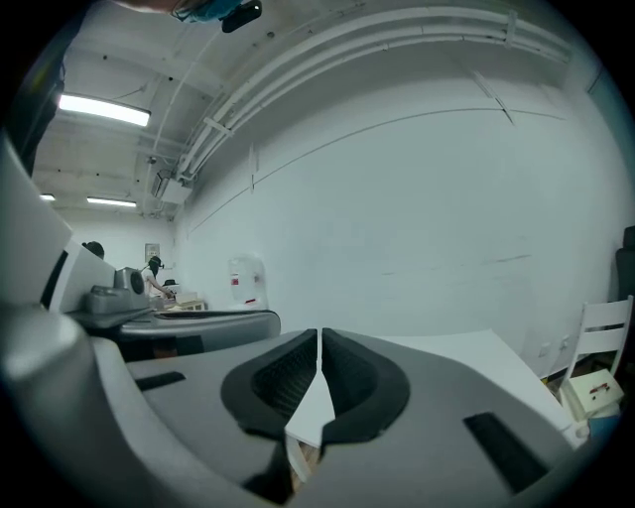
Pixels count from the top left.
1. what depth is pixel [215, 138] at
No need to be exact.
126 centimetres
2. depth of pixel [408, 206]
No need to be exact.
81 centimetres
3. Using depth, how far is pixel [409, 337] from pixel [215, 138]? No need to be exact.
249 centimetres
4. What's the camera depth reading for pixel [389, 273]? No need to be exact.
88 centimetres
